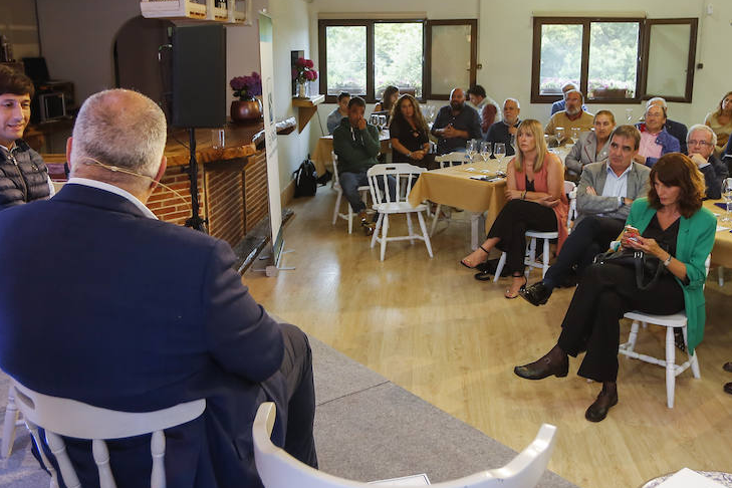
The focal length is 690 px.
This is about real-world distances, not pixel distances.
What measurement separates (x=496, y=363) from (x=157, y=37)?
754 centimetres

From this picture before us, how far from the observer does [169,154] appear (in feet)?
15.8

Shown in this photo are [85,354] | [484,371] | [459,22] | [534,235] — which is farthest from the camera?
[459,22]

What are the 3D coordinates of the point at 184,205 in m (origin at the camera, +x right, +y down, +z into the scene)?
(-1.36, -0.30, 5.15)

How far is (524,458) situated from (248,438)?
2.47 feet

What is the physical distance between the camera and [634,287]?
3.44 metres

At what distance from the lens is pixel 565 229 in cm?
500

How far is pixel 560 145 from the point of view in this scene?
23.1 feet

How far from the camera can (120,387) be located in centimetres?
166

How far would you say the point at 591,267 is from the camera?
3.53m

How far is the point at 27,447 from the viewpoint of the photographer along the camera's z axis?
3.13 meters

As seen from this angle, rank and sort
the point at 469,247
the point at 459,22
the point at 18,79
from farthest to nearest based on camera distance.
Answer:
the point at 459,22, the point at 469,247, the point at 18,79

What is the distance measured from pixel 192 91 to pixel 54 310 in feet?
7.57

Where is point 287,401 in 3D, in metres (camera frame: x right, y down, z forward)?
(-0.23, 0.46, 2.06)

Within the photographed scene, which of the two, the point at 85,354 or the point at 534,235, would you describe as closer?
the point at 85,354

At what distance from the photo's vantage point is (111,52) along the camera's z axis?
27.7 ft

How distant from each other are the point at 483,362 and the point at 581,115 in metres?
4.30

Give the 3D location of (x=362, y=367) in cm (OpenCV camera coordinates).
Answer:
(-1, 67, 387)

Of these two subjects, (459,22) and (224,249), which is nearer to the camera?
(224,249)

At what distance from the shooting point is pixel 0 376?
3742mm

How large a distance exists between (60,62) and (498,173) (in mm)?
6062

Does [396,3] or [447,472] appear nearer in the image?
[447,472]

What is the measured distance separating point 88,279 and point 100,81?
7.76 meters
